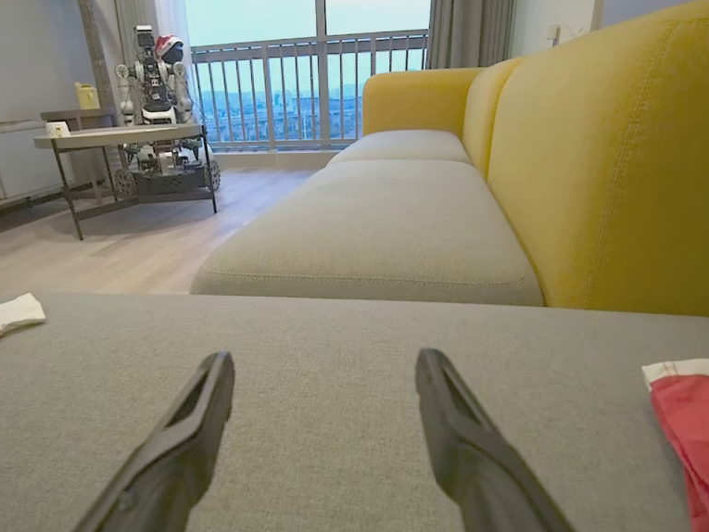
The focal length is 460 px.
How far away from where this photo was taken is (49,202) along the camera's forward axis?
9.758ft

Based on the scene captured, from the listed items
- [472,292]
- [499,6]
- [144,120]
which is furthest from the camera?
[499,6]

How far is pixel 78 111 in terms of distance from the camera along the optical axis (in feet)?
9.158

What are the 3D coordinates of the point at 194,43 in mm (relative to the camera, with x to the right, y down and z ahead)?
(-1379, -1898, 4059)

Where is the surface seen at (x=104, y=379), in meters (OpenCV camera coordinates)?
(-0.202, 0.091, 0.346)

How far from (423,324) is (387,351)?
0.216 feet

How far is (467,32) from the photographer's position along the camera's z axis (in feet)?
11.363

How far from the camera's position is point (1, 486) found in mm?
246

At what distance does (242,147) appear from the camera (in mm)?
4245

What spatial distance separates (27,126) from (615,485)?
3045mm

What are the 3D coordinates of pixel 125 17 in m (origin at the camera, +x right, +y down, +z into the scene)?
(-1.812, -1.963, 3.705)

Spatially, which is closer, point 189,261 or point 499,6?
point 189,261

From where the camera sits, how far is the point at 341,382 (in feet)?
1.105

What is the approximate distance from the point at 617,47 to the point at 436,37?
3.205 m

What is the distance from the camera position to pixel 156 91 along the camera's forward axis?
2846 mm

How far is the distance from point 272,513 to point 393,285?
0.474m

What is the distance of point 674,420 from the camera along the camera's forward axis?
0.871 feet

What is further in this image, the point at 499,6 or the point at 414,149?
the point at 499,6

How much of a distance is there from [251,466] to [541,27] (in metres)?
2.695

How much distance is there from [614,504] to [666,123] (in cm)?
45.4

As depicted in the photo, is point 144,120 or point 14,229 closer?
point 14,229

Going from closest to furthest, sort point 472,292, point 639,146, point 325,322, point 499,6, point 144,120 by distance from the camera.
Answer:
point 325,322
point 639,146
point 472,292
point 144,120
point 499,6

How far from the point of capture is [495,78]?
5.699 ft
